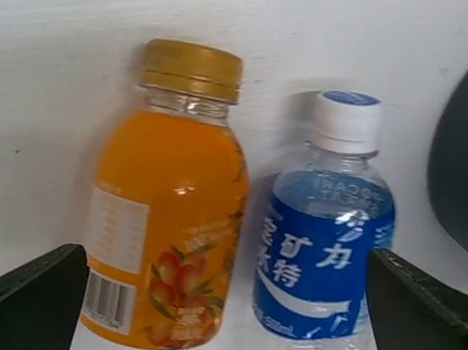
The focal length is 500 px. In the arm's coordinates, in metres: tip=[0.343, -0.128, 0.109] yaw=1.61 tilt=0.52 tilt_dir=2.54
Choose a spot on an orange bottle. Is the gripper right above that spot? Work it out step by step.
Orange bottle: at (169, 196)
Spot straight below the gripper: (194, 204)
Gap right in the image ≈ -0.008 m
Gap up in the image ≈ 0.003 m
Image right, in the arm's axes = (cos(yaw), sin(yaw)) = (cos(1.61), sin(1.61)) = (-0.039, 0.999)
Image up, in the arm's axes = (-sin(yaw), cos(yaw)) = (-0.999, -0.039)
Move = gap right × image right + gap up × image up = -0.008 × (-0.039, 0.999) + 0.003 × (-0.999, -0.039) = (-0.003, -0.008) m
New position = tip + move = (0.343, -0.128) + (-0.003, -0.008) = (0.340, -0.136) m
Distance to move = √((-0.003)² + (-0.008)²) = 0.009 m
Lined up (within 0.02 m)? 0.009 < 0.02, so yes
